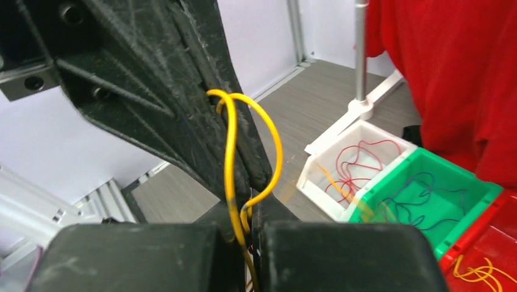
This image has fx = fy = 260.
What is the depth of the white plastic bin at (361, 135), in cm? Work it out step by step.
True size ≈ 18.5 cm
Opposite edges: (314, 203), (383, 130)
Size in the image = √((383 - 314)² + (203 - 130)²) = 100 px
Depth = focal length · true size / size in the image = 260 · 18.5 / 100 = 48.1 cm
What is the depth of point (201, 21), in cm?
7.9
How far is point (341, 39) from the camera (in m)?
0.77
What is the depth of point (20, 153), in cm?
55.8
